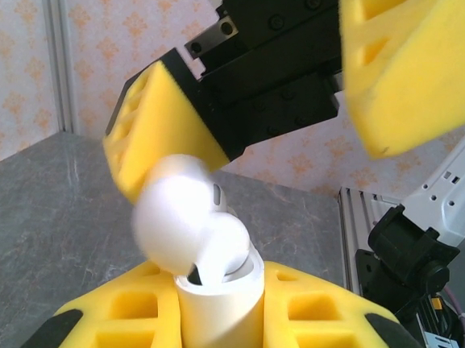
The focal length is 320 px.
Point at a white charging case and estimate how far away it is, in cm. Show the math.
Position in the image: (219, 312)
Edges: (179, 297), (263, 297)
Apparent size = 263 - 179 = 84 px
Actual size ≈ 1.8 cm
Depth = focal length × actual size / apparent size = 320 × 1.8 / 84 = 6.9 cm
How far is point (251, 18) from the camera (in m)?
0.130
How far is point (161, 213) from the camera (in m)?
0.065
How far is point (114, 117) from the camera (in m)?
0.133
